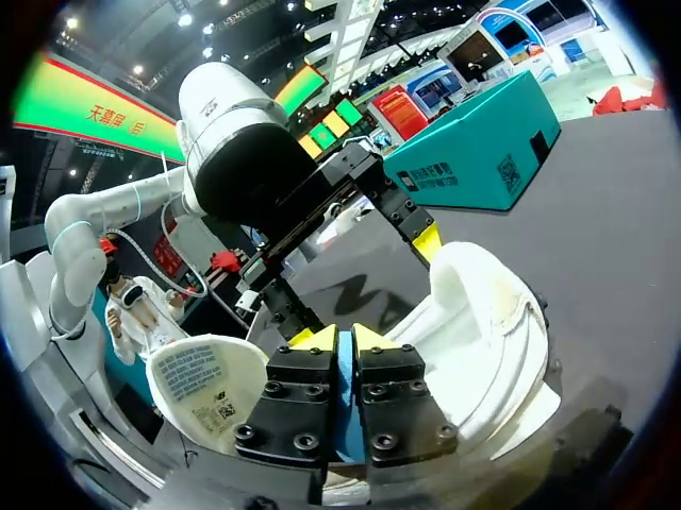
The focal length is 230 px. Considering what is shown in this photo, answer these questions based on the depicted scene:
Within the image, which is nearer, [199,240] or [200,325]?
[200,325]

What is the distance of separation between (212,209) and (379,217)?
62.1cm

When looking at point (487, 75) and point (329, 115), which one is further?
point (329, 115)

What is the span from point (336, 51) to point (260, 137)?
27.831 feet

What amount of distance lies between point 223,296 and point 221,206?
2.03 meters

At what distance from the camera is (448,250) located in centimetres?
8.5

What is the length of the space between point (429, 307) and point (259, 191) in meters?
0.12

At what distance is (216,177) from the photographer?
3.87 inches

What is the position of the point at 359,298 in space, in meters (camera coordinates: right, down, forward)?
(0.022, 0.089, 0.371)

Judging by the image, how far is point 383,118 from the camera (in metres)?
6.77

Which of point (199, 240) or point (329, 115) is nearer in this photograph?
point (199, 240)

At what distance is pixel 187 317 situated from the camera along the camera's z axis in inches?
64.63

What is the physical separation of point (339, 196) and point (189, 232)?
549.6cm

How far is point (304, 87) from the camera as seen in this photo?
6013mm

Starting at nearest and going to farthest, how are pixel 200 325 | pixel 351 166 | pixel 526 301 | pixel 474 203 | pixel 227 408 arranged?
pixel 526 301 < pixel 227 408 < pixel 351 166 < pixel 474 203 < pixel 200 325

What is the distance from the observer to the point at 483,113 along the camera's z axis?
0.715ft

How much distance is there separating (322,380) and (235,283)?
2288mm

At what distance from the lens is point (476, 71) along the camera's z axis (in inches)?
156.91

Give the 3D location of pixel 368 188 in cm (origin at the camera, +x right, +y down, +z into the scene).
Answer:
(1.5, -3.8, 14.8)

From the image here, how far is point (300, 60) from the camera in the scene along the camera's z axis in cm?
533.8

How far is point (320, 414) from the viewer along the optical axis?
56 millimetres

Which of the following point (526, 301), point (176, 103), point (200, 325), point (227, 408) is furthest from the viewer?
point (176, 103)

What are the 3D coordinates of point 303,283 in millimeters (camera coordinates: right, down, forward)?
(-133, 122, 703)
